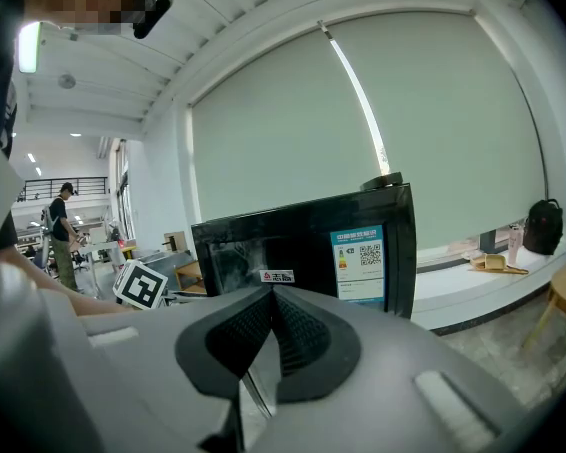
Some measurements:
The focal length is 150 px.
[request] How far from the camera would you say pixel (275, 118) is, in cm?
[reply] That's 103.4 centimeters.
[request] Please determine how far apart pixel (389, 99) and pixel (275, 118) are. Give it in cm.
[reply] About 84.6 centimeters.
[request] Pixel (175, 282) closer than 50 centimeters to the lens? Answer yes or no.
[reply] No.
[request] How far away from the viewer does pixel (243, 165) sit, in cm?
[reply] Around 122.3 centimeters.
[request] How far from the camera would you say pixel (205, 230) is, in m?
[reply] It's roughly 0.276 meters from the lens.
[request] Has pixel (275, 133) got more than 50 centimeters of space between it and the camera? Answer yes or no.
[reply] Yes.
